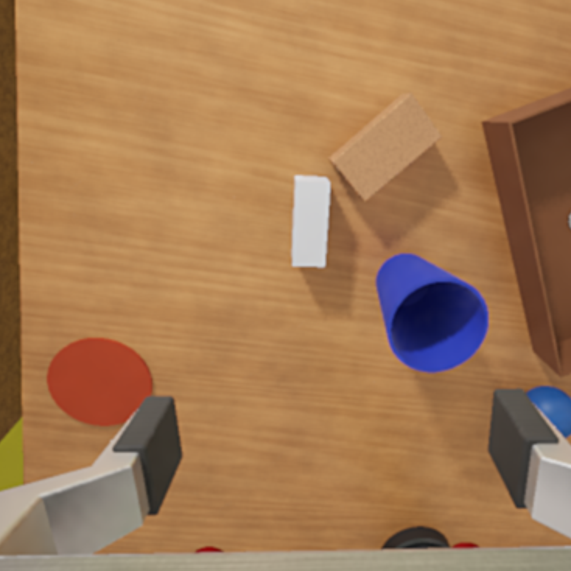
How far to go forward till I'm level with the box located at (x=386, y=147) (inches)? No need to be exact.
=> Roughly 12 in ahead of the tips.
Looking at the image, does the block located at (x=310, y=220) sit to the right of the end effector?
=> no
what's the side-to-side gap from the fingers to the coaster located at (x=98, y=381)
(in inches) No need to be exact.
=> It comes to 9 in left.
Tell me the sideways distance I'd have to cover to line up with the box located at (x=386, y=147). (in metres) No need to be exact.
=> Around 0.05 m right.
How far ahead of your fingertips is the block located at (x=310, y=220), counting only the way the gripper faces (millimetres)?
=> Roughly 287 mm.
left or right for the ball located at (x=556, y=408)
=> For the ball located at (x=556, y=408), it's right.
